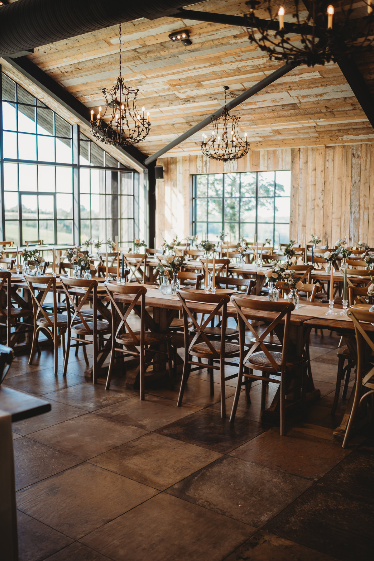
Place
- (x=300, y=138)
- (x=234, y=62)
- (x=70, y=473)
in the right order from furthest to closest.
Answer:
(x=300, y=138) → (x=234, y=62) → (x=70, y=473)

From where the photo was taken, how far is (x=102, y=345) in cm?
545

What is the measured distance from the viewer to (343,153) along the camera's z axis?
10.8m

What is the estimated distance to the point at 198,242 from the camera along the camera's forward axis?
41.0 ft

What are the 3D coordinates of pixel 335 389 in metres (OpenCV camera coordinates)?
(1.39, 1.02, 4.63)

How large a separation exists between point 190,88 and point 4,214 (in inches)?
187

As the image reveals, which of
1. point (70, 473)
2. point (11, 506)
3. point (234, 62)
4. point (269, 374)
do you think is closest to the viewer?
point (11, 506)

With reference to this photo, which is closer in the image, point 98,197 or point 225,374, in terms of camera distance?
point 225,374

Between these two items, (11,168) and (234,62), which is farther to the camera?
(11,168)

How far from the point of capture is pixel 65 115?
460 inches

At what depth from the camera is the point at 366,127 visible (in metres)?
9.84

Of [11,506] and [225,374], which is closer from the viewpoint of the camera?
[11,506]

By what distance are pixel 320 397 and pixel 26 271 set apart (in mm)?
4100

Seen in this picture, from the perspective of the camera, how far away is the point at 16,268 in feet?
27.6

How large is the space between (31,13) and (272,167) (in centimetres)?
720

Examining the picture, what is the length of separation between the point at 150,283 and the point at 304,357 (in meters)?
3.26

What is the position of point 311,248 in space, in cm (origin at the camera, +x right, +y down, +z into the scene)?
(287, -74, 1139)

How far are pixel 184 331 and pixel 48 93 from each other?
848cm

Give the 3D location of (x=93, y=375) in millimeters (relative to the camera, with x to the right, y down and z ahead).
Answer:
(-921, 933, 4852)

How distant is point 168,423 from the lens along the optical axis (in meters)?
3.82

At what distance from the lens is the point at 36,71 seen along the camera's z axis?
10367 mm

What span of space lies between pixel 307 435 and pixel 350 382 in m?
1.55

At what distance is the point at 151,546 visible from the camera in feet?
7.70
